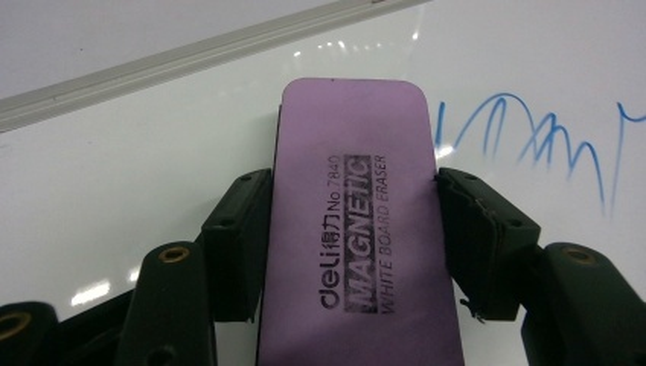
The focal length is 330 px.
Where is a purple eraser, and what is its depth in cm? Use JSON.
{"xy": [360, 301], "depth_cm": 7.7}
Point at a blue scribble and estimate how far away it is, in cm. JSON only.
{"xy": [540, 147], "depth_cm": 14.1}
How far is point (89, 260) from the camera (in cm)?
11.7
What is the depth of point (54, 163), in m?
0.133
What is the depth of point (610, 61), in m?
0.163
